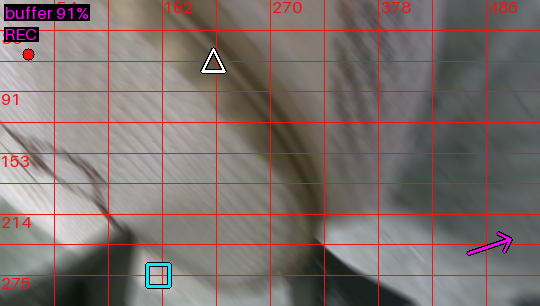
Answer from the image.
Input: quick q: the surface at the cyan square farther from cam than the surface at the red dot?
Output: Yes.
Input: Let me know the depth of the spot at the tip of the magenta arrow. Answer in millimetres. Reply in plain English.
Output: Depth: 153mm.
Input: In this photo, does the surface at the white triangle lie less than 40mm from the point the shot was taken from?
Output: No.
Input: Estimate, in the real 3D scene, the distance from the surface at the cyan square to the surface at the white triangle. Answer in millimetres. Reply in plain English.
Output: 102mm or so.
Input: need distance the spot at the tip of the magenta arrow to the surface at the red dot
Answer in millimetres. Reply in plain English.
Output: I'd say 151mm.
